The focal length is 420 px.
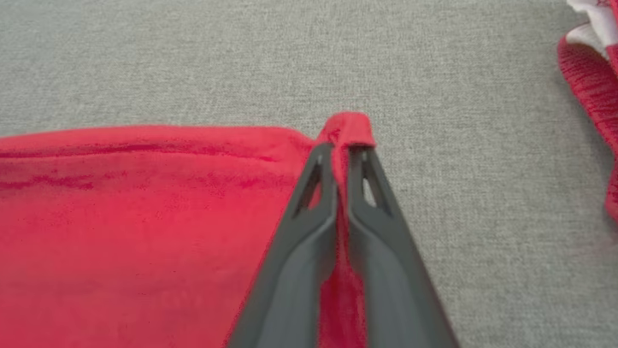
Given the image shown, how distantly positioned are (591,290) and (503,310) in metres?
0.029

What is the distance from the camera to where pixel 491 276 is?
0.459 ft

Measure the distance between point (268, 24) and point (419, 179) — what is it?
0.398 feet

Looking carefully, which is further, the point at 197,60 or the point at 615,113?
the point at 197,60

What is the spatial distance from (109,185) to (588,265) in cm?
17.6

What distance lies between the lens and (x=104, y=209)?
0.167 metres

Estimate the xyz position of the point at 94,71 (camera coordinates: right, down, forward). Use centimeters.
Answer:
(-11.4, -5.4, 22.0)

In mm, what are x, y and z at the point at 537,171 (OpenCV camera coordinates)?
(85, -1, 154)

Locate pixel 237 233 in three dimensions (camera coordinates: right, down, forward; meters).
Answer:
(-0.025, 0.021, 0.151)

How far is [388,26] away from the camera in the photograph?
0.670ft

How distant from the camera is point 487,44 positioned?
0.189 m

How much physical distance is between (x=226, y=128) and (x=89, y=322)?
83 millimetres

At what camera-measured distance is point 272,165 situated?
164 millimetres

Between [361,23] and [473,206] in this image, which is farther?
[361,23]

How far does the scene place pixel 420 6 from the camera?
0.688ft

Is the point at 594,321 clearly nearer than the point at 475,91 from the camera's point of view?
Yes

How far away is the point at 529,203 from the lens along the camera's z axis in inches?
5.86

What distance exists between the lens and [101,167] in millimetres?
173

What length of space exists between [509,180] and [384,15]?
0.107 metres

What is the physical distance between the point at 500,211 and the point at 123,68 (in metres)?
0.192

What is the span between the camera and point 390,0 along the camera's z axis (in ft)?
0.709
